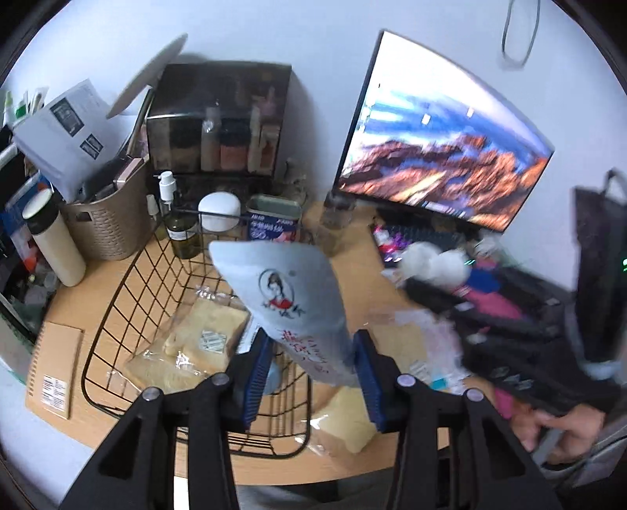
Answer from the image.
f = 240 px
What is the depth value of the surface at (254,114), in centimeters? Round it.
32 cm, roughly.
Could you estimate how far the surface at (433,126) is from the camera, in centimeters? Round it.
It's 33 cm away.
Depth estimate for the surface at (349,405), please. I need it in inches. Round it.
Close to 10 in.
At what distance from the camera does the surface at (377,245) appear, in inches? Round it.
19 in, roughly.
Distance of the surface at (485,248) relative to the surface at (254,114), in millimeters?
Best guess: 702 mm.
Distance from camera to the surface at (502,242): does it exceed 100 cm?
no
